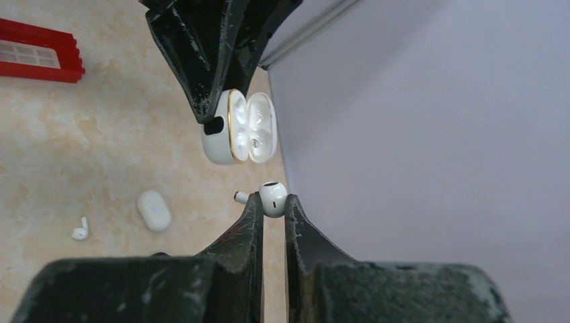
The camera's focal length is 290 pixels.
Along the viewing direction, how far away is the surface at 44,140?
14.9 in
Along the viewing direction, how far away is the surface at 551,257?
18.0 in
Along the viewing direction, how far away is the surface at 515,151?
19.8 in
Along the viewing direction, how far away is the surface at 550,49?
19.4 in
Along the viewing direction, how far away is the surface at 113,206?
16.4 in
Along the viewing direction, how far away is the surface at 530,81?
19.9 in
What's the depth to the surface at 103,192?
16.3 in
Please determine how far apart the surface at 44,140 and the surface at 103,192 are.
3.9 in
